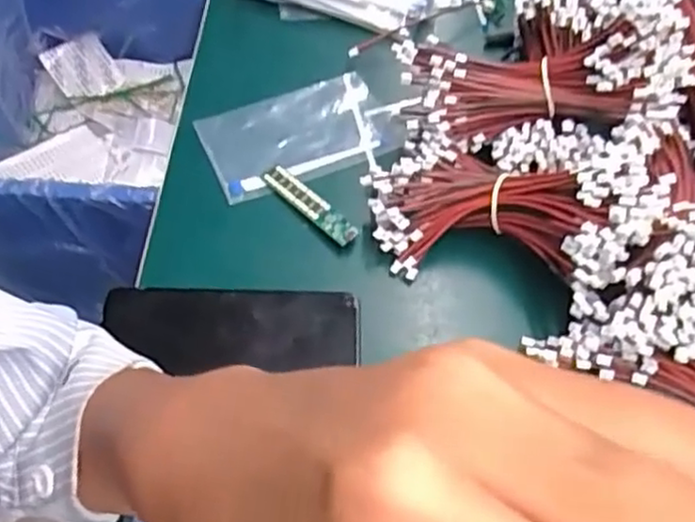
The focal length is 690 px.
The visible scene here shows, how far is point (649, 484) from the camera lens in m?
0.103

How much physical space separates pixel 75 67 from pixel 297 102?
1.750 ft

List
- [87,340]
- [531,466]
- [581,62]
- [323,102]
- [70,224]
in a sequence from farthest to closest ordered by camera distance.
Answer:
[70,224] > [323,102] > [581,62] > [87,340] > [531,466]

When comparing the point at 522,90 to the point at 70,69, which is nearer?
the point at 522,90

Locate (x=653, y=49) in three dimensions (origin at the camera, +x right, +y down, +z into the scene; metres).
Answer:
(0.183, -0.127, 0.429)

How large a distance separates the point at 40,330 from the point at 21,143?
2.138ft

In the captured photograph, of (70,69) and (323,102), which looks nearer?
(323,102)

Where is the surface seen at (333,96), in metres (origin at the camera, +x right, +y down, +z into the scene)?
(-0.012, -0.121, 0.512)

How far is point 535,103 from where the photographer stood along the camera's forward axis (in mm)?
450

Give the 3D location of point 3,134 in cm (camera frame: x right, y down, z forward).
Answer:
(-40.8, -14.8, 80.0)

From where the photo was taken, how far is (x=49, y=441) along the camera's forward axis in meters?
0.260

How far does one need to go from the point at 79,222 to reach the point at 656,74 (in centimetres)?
51.5

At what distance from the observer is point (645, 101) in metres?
0.439

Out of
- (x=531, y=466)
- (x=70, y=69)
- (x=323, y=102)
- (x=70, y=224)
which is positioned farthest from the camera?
(x=70, y=69)

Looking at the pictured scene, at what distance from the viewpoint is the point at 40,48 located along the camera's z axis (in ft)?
2.924

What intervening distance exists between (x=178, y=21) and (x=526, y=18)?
21.68 inches

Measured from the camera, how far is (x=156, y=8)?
2.932 ft

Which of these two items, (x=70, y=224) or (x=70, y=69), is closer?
(x=70, y=224)

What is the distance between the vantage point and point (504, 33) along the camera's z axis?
0.560 meters

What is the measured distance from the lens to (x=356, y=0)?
1.806 ft

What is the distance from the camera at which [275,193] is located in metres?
0.470

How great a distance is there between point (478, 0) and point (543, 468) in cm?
53.5

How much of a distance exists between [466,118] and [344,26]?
0.165 meters
